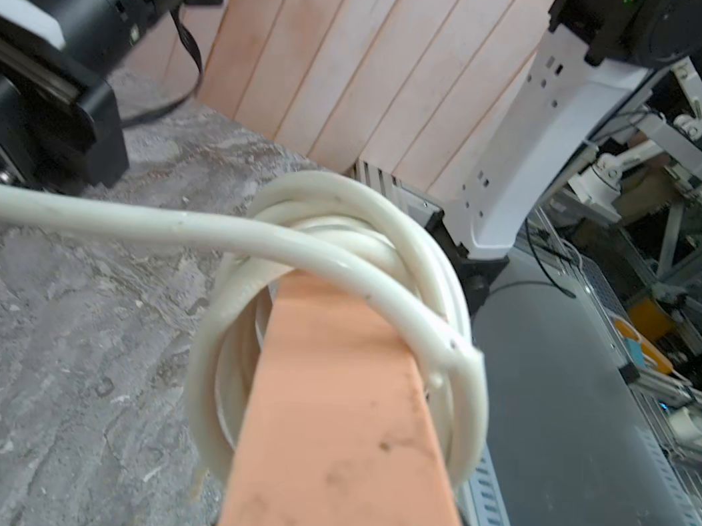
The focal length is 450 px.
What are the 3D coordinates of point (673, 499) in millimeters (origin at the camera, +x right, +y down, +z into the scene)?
(422, 288, 624)

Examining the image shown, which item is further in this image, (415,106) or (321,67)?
(415,106)

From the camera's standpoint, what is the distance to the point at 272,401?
0.257 feet

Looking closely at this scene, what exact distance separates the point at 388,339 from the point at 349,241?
0.088 feet

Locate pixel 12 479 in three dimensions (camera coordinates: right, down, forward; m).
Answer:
(-0.199, 0.118, 0.265)

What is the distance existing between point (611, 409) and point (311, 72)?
64.3 cm

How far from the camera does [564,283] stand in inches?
35.08

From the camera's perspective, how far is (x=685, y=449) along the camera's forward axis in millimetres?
703

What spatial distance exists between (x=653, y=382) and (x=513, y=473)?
447 mm

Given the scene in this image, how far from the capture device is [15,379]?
29.5 centimetres

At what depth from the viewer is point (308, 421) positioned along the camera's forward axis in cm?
7.5

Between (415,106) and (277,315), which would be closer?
(277,315)

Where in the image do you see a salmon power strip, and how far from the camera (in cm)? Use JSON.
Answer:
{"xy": [332, 443], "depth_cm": 7.1}

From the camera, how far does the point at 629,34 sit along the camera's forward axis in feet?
0.943

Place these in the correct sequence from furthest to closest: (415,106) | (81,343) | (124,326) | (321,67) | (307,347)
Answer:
(415,106)
(321,67)
(124,326)
(81,343)
(307,347)

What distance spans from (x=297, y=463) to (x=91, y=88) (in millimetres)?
133

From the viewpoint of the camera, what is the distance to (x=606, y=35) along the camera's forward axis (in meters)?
0.296

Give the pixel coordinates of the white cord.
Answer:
(126, 221)

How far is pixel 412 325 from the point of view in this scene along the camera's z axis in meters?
0.093
